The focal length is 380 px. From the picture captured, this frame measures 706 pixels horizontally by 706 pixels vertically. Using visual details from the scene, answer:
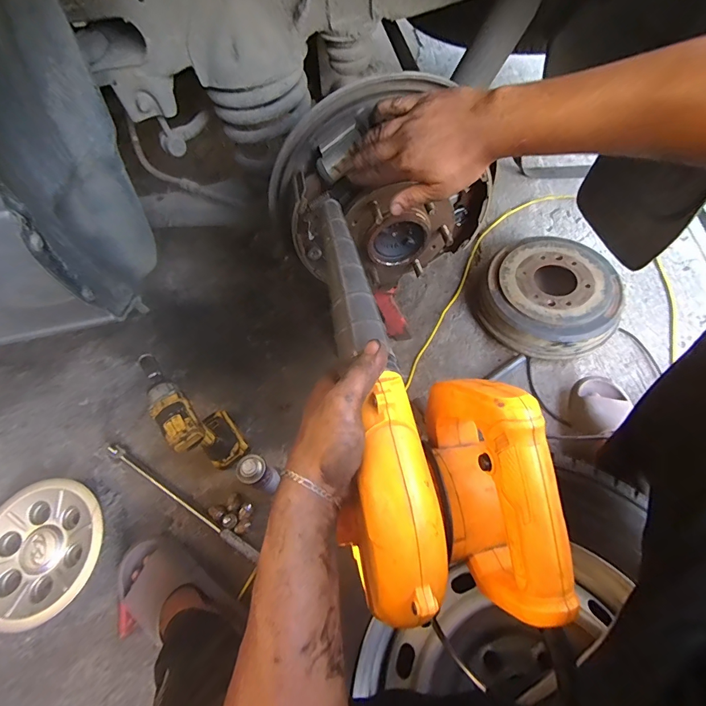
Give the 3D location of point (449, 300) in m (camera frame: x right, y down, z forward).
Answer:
(0.251, -0.136, 1.000)

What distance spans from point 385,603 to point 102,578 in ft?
2.469

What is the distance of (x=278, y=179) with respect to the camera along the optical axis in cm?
52.8

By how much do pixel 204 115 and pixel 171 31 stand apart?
189 mm

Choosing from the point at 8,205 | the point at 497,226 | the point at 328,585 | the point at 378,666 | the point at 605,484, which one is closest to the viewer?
the point at 328,585

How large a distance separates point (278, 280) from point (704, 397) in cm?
90.3

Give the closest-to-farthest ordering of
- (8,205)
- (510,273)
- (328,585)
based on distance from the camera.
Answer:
(328,585) < (8,205) < (510,273)

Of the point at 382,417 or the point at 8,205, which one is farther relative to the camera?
the point at 8,205

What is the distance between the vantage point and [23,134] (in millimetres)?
422

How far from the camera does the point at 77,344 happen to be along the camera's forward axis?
1000mm

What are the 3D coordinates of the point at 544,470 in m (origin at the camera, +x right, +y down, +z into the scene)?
(0.115, 0.070, 0.231)

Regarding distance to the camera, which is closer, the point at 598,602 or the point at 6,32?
the point at 6,32

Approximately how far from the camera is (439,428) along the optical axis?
1.120ft

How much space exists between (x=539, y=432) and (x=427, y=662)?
0.429 metres

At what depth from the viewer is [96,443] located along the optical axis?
87.3 cm

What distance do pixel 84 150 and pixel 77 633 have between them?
0.825m

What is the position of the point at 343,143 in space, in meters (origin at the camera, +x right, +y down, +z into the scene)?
(-0.013, -0.264, 0.483)

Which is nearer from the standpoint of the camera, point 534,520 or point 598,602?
point 534,520

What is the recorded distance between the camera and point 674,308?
3.021ft

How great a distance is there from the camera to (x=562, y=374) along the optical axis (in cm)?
87.8

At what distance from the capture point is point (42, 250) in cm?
40.7

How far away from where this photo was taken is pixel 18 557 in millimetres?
739

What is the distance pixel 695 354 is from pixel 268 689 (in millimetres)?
459
